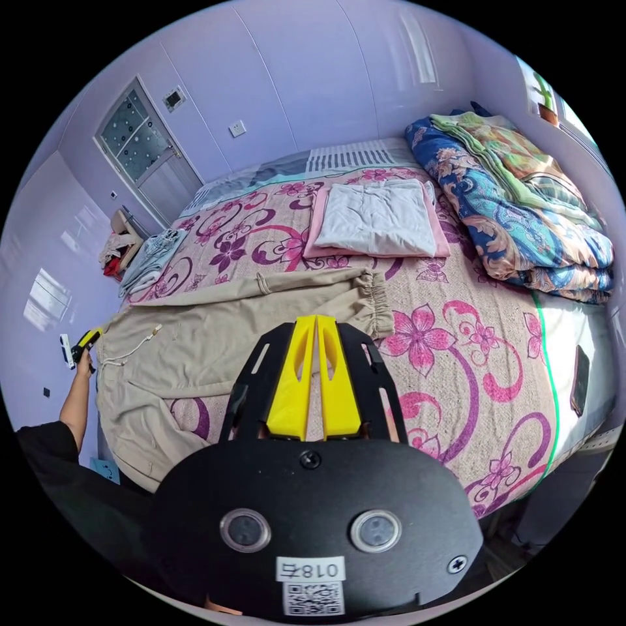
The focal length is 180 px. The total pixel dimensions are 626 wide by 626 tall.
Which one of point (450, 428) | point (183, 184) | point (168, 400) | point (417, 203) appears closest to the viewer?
point (450, 428)

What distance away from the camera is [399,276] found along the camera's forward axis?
35.7 cm

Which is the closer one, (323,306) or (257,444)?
(257,444)

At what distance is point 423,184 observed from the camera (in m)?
0.430

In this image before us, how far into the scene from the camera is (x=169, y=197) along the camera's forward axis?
47.78 inches

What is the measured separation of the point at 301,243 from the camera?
1.542ft

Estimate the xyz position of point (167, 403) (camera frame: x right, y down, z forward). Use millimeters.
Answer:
(-362, 203, 335)

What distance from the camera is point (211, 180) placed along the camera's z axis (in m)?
1.119

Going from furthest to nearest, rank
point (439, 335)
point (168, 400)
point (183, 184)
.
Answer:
point (183, 184)
point (168, 400)
point (439, 335)

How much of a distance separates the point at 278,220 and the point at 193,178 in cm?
138.3

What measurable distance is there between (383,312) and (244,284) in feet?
1.007

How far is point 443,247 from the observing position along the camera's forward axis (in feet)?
1.091

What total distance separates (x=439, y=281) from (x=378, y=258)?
0.144m

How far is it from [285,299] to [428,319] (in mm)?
282

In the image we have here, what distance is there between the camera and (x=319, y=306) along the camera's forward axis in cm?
35.3

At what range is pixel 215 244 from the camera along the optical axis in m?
0.582

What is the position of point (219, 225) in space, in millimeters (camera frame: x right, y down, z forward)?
(-399, -391, 646)

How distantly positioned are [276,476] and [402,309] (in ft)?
1.099

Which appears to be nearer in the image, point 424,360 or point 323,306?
point 424,360

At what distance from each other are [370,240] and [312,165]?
758 mm

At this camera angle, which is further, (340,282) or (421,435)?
(340,282)

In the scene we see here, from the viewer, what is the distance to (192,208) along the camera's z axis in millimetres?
911

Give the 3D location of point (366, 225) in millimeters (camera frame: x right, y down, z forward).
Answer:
(125, -232, 405)
